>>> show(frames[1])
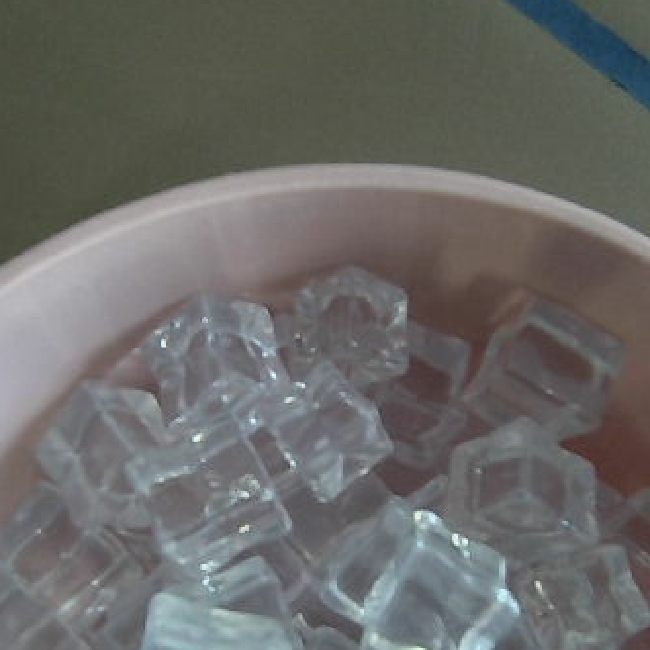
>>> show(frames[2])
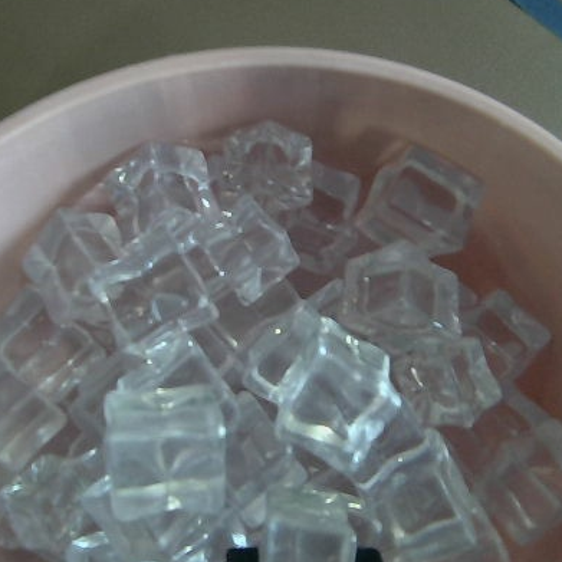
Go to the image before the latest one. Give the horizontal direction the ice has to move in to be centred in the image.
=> left
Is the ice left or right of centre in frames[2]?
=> left
